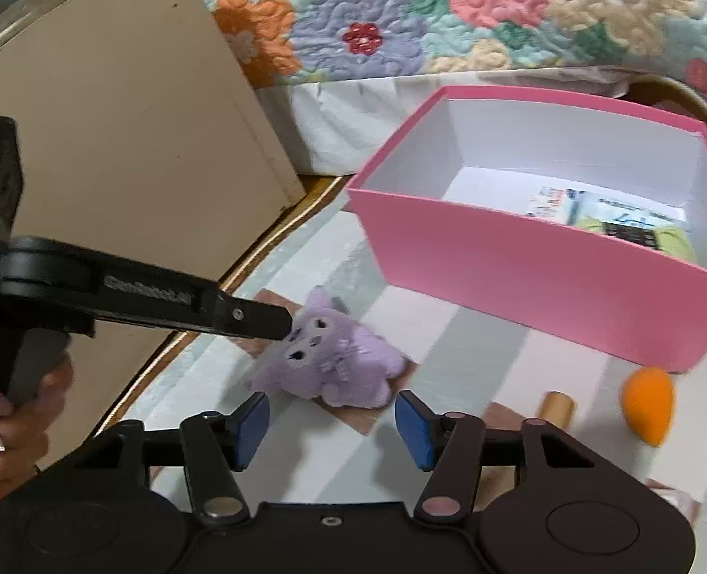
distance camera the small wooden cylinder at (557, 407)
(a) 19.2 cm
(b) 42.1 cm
a

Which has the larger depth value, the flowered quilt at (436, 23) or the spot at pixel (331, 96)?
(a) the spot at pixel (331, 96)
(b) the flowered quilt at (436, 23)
a

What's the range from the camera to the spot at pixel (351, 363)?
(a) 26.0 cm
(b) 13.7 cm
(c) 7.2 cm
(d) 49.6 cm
a

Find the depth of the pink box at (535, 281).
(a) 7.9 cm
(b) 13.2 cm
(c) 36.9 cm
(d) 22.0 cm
d

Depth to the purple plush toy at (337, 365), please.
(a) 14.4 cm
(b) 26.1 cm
b

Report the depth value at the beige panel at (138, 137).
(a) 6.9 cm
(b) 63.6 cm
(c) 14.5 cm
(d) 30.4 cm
d

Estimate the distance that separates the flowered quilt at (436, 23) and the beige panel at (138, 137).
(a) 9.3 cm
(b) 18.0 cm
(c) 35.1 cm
c

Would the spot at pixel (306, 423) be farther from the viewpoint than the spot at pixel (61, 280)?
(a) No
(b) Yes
b

